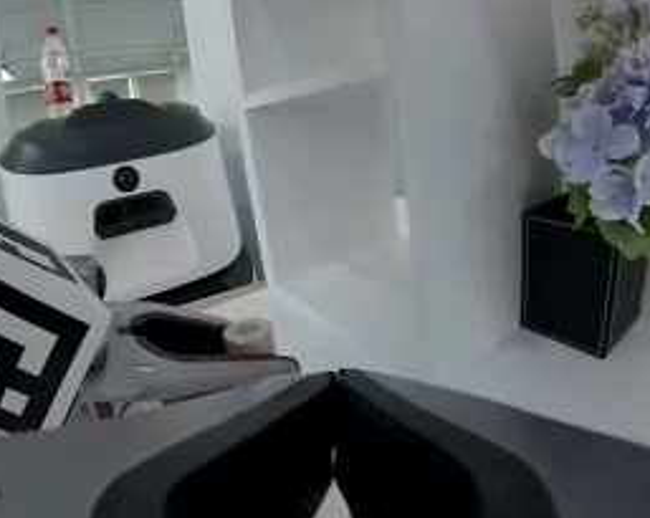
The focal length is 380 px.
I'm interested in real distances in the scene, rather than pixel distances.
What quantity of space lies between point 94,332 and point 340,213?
430 mm

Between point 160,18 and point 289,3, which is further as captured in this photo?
point 160,18

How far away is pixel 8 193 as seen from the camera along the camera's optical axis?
2.471 feet

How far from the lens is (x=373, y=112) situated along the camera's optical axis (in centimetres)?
52.9

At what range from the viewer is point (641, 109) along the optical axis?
158mm

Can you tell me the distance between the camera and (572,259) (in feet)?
0.970

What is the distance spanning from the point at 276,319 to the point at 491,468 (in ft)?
1.401

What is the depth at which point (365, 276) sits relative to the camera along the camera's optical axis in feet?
1.642

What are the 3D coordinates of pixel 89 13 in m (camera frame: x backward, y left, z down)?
(-3.114, 2.491, -2.427)

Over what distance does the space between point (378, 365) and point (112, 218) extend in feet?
2.320

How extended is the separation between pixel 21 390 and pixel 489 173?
12.56 inches

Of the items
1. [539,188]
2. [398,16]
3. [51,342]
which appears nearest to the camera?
[51,342]

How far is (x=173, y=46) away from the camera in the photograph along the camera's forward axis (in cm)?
395.8

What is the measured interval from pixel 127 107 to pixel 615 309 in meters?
0.944

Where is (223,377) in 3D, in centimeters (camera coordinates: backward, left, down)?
(-18.9, 5.0, 6.0)

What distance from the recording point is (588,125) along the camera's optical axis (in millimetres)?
179

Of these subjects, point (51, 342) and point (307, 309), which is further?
point (307, 309)

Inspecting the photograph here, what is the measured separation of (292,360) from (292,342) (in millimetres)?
219

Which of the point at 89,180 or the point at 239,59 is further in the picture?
the point at 89,180

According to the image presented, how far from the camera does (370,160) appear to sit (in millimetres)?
545

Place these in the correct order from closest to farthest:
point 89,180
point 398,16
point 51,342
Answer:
point 51,342 → point 398,16 → point 89,180

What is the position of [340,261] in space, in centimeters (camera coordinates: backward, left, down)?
(-55.5, -2.2, 0.4)

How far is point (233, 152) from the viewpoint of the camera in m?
1.226
